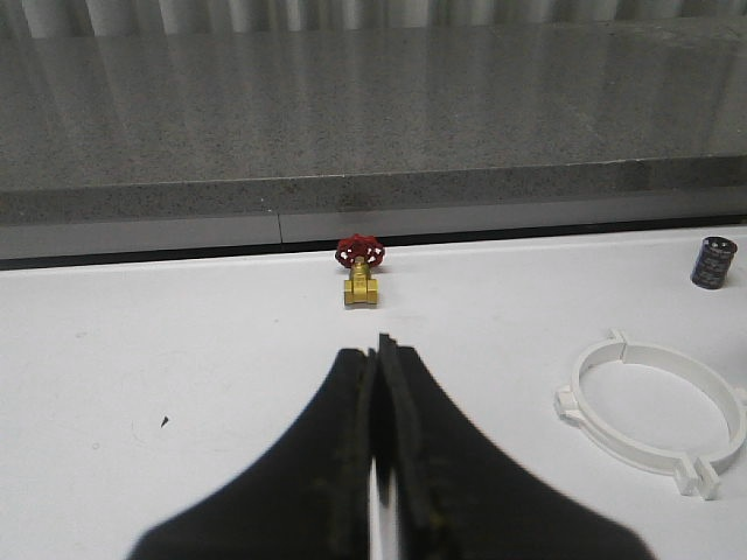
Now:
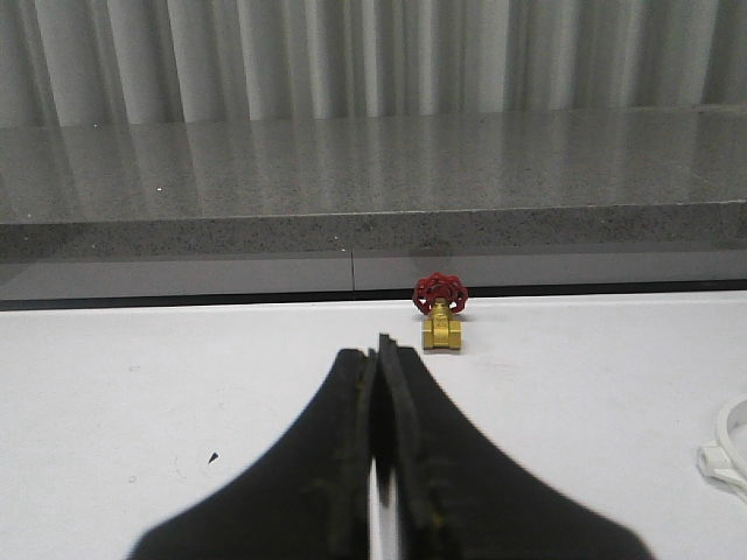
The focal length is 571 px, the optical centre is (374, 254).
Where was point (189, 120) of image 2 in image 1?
[100, 33]
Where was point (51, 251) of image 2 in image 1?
out of view
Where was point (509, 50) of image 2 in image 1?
out of view
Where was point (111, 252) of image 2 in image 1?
[41, 218]
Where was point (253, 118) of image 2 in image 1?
[169, 30]
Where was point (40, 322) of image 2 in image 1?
out of view
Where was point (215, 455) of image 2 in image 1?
[166, 419]
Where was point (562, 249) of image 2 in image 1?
[467, 203]
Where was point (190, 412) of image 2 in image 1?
[139, 378]
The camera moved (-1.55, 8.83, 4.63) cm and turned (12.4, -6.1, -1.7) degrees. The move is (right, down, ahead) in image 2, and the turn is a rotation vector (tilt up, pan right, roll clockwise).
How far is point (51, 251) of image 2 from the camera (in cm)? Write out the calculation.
In image 1: out of view, so can't triangulate
Estimated depth ~ 58.0 cm
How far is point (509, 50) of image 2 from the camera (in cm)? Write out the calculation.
In image 1: out of view, so can't triangulate
Estimated depth ~ 102.2 cm
